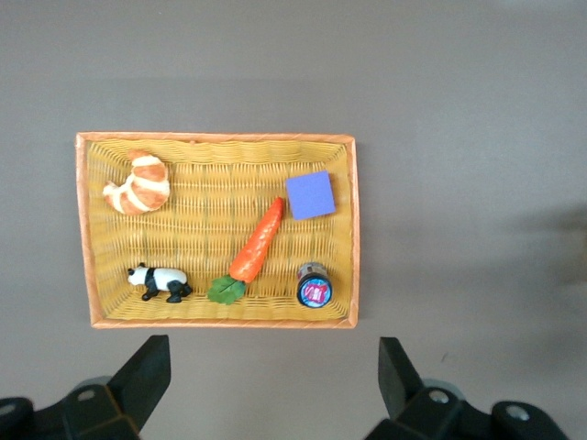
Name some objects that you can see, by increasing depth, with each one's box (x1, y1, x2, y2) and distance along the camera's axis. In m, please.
1. small black jar: [297, 262, 333, 308]; 0.494 m
2. blue block: [285, 170, 336, 220]; 0.504 m
3. toy croissant: [103, 149, 170, 215]; 0.510 m
4. orange toy carrot: [207, 197, 283, 304]; 0.538 m
5. toy panda figurine: [127, 263, 193, 302]; 0.542 m
6. yellow wicker basket: [76, 132, 360, 328]; 0.563 m

